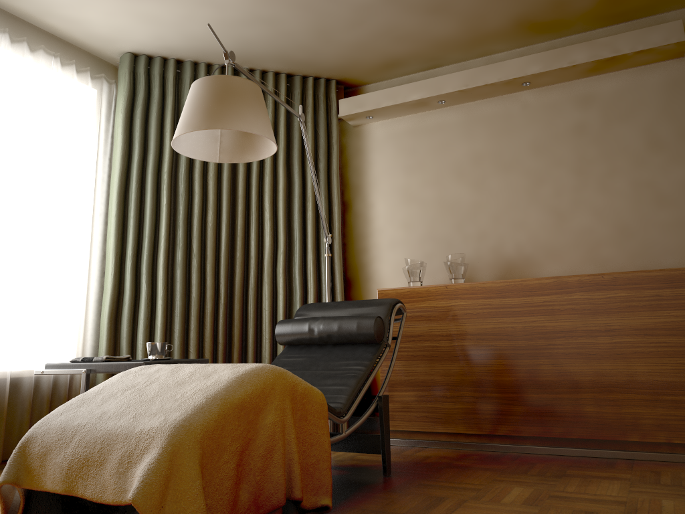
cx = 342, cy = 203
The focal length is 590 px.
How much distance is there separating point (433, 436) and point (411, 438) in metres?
0.13

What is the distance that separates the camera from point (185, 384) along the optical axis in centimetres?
186

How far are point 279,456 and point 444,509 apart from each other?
651mm

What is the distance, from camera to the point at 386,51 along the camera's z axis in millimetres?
3963

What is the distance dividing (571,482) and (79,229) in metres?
2.89

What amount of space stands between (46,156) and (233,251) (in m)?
1.25

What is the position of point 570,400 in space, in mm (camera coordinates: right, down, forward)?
(1161, 999, 3003)

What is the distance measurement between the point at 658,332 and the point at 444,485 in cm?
133

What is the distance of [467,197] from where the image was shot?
3.93 m

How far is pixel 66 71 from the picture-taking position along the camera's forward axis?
3.63 m

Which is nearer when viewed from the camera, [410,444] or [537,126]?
[410,444]

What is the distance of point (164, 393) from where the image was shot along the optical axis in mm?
1810

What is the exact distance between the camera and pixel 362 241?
4.23 meters

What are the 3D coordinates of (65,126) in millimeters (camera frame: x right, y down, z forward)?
(-1668, -467, 3553)

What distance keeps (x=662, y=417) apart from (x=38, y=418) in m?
3.17

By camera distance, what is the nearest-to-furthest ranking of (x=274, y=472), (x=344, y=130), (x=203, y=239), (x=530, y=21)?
(x=274, y=472)
(x=530, y=21)
(x=203, y=239)
(x=344, y=130)

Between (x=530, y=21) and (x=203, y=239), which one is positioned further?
(x=203, y=239)

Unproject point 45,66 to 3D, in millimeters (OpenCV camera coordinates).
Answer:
(-1746, -807, 3477)

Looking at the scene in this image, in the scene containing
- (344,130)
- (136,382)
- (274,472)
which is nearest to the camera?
(274,472)

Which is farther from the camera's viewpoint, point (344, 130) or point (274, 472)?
point (344, 130)

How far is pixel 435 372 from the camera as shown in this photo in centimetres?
335

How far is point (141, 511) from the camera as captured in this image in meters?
1.43

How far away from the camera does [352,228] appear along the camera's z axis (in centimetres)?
428
